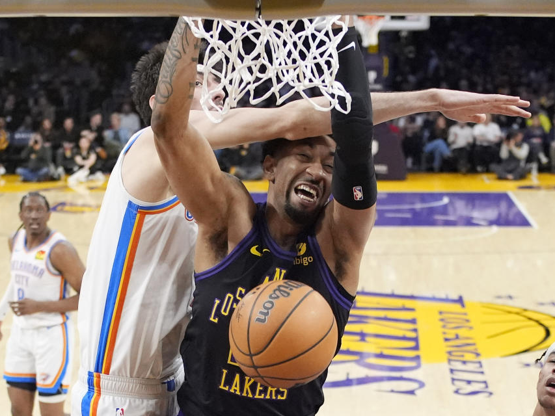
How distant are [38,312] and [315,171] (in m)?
3.06

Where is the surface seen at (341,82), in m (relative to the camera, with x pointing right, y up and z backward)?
(0.21, 0.42, -2.52)

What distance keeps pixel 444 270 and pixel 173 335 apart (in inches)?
260

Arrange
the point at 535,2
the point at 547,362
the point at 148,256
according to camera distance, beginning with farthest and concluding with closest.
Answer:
1. the point at 547,362
2. the point at 148,256
3. the point at 535,2

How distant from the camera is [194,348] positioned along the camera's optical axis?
274cm

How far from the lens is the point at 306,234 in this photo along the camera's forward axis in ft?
9.16

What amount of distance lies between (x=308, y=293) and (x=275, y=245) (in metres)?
0.31

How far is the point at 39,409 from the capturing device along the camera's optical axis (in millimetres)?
5579

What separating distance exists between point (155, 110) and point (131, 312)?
2.80 ft

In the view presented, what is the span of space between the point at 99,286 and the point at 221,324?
0.55m

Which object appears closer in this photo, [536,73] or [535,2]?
[535,2]

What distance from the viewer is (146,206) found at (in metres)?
2.82

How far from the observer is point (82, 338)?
9.77 ft

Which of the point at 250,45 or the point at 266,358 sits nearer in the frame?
the point at 266,358

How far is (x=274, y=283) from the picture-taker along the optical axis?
2.51m

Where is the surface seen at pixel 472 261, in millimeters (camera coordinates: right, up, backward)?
(2446, -673, -9429)

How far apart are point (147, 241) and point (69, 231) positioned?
8656mm

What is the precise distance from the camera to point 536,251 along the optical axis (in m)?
9.89

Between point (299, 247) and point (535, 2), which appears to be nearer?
point (535, 2)

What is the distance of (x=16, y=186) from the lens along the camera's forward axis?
51.1 ft

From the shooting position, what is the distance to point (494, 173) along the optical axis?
54.1 feet

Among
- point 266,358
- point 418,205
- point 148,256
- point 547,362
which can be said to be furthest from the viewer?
point 418,205

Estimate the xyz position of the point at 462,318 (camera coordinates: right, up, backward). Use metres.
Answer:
(1.82, -1.08, -7.37)
